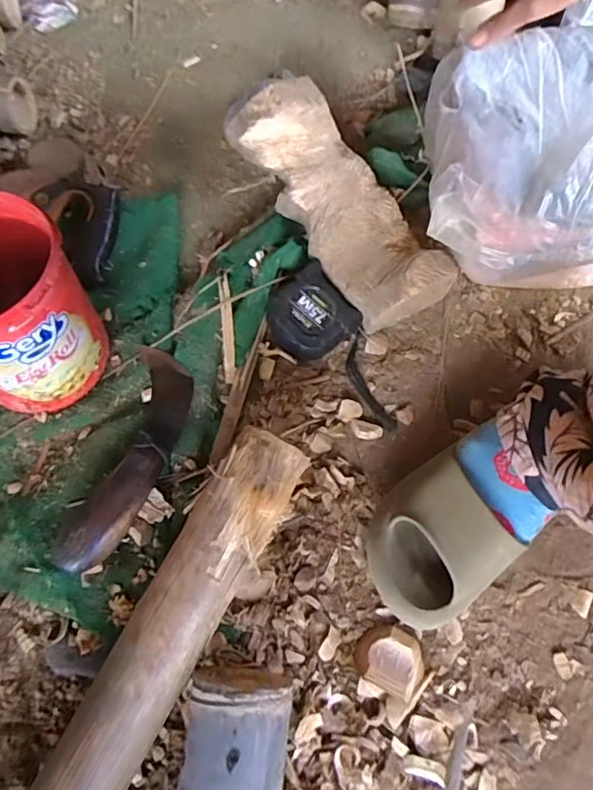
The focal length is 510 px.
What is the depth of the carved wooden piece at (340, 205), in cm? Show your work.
Edge pixels: (254, 90), (420, 312)
Physical span across the view: about 30.4 cm
Apparent span = sqrt((420 - 254)^2 + (312 - 90)^2) = 277 px
Distance from the camera = focal length * physical span / apparent span = 510 * 30.4 / 277 = 56.0 cm
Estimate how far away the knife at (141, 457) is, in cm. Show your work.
Edge pixels: (172, 356), (73, 573)
Physical span across the view: about 21.9 cm
Apparent span = sqrt((172 - 73)^2 + (573 - 356)^2) = 239 px
Distance from the camera = focal length * physical span / apparent span = 510 * 21.9 / 239 = 46.7 cm
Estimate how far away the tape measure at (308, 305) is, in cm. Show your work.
Edge pixels: (280, 283), (334, 348)
Physical span across the view: about 9.0 cm
Apparent span = sqrt((334 - 280)^2 + (348 - 283)^2) = 85 px
Distance from the camera = focal length * physical span / apparent span = 510 * 9.0 / 85 = 54.0 cm
